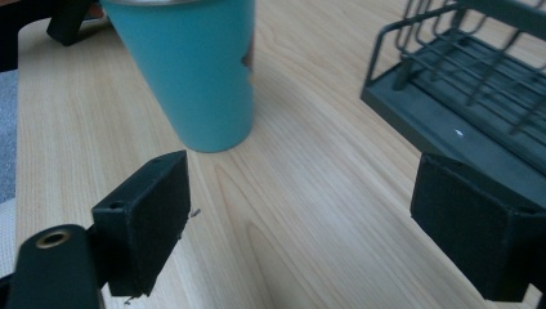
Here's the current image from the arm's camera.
<question>Distance of pixel x=121, y=52 from the lens?
A) 298 mm
B) 194 mm</question>
<answer>A)</answer>
<question>What's the camera depth reading for pixel x=164, y=68?
A) 143 mm
B) 277 mm</question>
<answer>A)</answer>
<question>In this picture, how far from the camera is pixel x=406, y=296?
A) 146 mm
B) 77 mm</question>
<answer>A)</answer>
<question>Tell me the distance from the camera to pixel x=196, y=276.
A) 153 mm
B) 329 mm
C) 225 mm</question>
<answer>A)</answer>
<question>Is pixel x=343, y=231 less than 100 mm away from where the picture was taken?
A) Yes
B) No</question>
<answer>B)</answer>
<question>I'd like the distance from the camera to pixel x=228, y=227.
A) 657 mm
B) 335 mm
C) 171 mm
D) 1288 mm</question>
<answer>C)</answer>
<question>Quick one: depth of pixel x=332, y=224?
A) 296 mm
B) 171 mm</question>
<answer>B)</answer>
